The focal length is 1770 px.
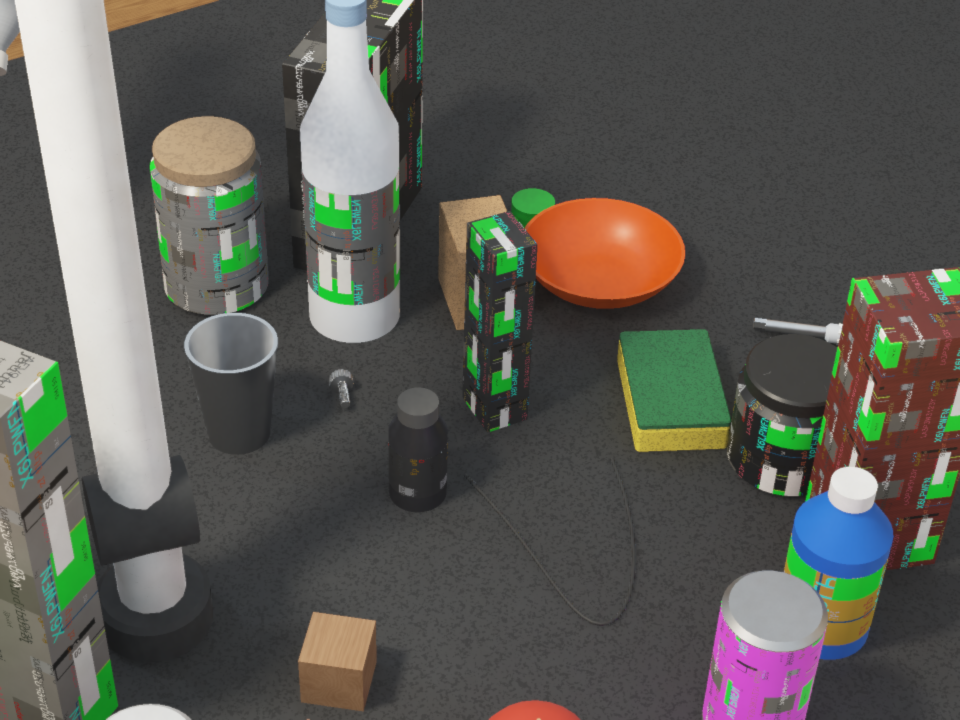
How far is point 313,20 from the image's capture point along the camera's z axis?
1849mm

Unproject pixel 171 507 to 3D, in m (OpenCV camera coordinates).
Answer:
(-0.198, 0.095, 1.138)

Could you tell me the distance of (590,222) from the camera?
1.563 metres

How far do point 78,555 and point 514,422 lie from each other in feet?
1.406

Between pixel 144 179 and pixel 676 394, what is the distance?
0.559m

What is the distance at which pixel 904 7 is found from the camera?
1.901 metres

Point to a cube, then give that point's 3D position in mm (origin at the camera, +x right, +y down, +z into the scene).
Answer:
(337,661), at (-93, 197, 1158)

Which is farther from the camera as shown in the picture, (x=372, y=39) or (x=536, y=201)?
(x=536, y=201)

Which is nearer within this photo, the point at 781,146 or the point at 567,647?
the point at 567,647

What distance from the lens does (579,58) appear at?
71.11 inches

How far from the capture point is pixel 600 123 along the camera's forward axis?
1718 mm

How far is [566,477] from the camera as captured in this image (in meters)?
1.352

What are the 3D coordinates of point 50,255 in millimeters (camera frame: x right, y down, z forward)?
(-374, -91, 1541)

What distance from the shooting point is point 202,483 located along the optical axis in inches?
52.65

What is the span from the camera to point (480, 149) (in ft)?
5.510

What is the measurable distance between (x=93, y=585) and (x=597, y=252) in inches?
24.43

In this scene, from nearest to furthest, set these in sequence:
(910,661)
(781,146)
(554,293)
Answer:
(910,661) → (554,293) → (781,146)

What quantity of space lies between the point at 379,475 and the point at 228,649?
197mm

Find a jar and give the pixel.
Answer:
(780,412)
